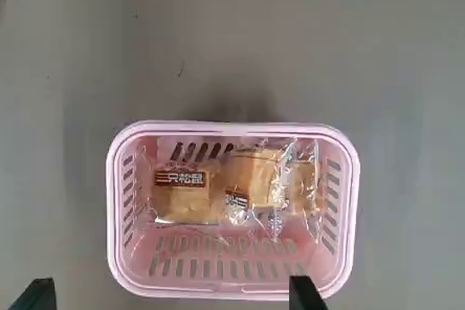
How much farther forward along the gripper's axis is the basket seen at (228, 278) than the fingertips, in inches? Roughly is fine. Number only. 13
How far left/right must the TCP travel to sit in line with the basket seen at (228, 278), in inches? Roughly is fine. Number only. Positive means right. 2
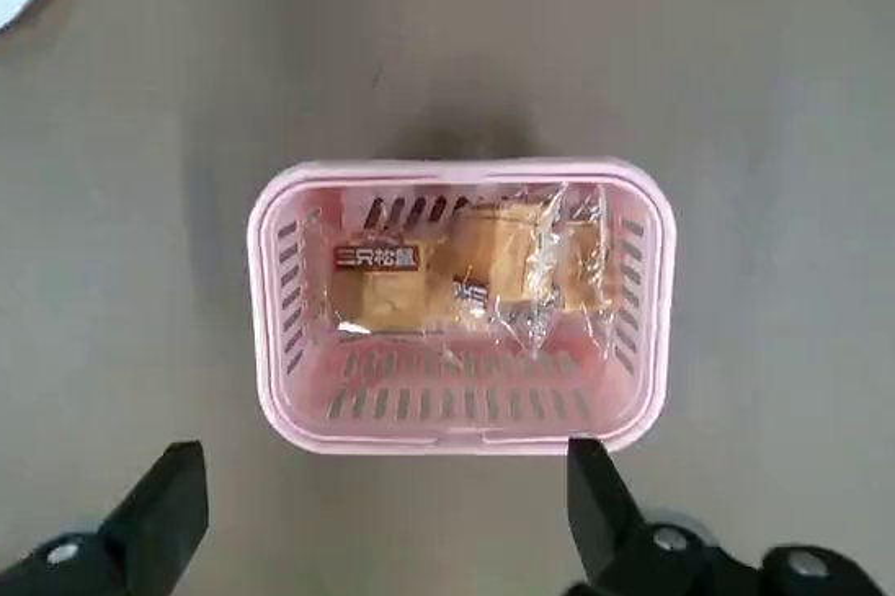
How much farther forward along the gripper's axis is the bread packs seen at (458, 268) than the fingertips, in inches? Roughly is fine. Number only. 13
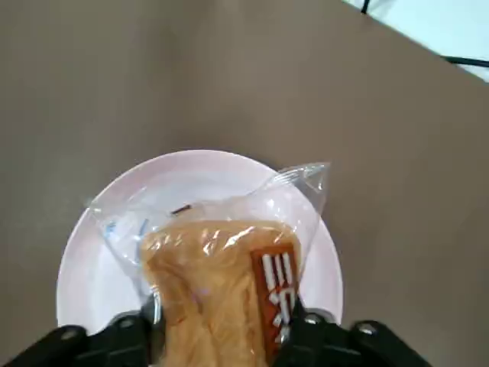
How much farther forward along the gripper's axis is the white plate seen at (91, 267) than the fingertips, in inches? Roughly is fine. Number only. 2
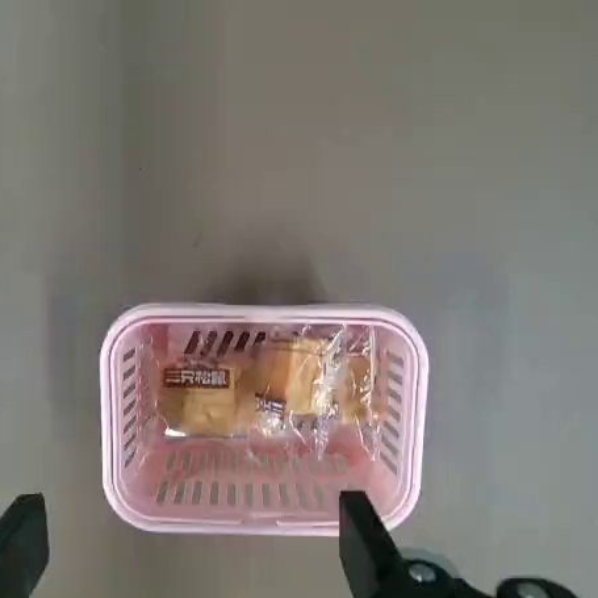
How much farther forward along the gripper's axis is the pink basket seen at (263, 494) than the fingertips, in inches? Roughly is fine. Number only. 13
